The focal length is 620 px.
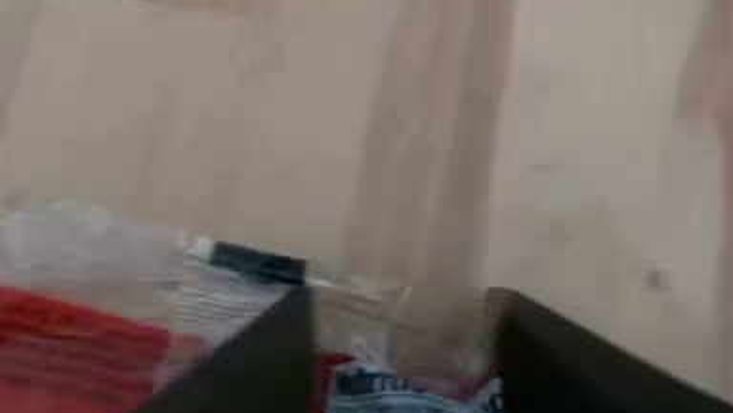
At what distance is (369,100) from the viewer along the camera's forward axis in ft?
0.328

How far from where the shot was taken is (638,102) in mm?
110

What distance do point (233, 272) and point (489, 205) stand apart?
0.041 meters

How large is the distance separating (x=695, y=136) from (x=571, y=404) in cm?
6.0

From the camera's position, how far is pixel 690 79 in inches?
4.38

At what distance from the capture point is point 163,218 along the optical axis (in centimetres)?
9.3

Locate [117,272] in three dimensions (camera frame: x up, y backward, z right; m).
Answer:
(-0.010, -0.089, -0.037)

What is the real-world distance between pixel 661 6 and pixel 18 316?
0.118m

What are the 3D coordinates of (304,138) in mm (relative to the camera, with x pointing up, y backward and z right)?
(11, -98, -10)

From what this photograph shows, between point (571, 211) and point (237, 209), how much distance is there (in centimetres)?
5.4

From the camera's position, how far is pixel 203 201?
9.5 centimetres

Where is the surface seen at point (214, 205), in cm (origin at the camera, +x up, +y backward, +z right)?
(0.0, -9.5, -2.4)

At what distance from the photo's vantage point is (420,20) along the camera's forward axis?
0.106 metres

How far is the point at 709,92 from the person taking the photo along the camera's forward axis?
0.111 m

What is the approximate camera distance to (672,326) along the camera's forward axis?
0.341 ft

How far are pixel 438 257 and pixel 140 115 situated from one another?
5.4cm

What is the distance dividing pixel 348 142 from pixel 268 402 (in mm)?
45

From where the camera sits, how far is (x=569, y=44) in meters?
0.110
